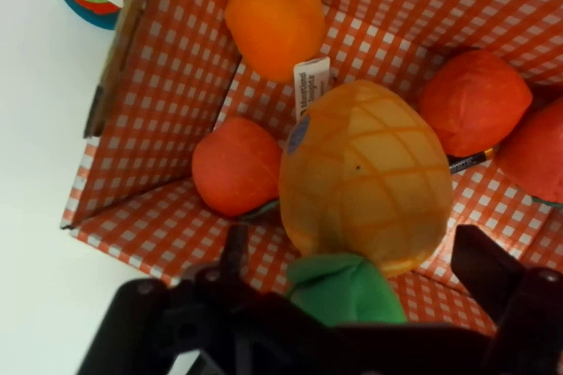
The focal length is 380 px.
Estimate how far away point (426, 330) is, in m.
0.095
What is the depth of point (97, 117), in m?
0.139
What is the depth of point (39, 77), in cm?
26.1
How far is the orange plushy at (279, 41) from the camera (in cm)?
20.1
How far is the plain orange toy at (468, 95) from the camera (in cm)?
19.0
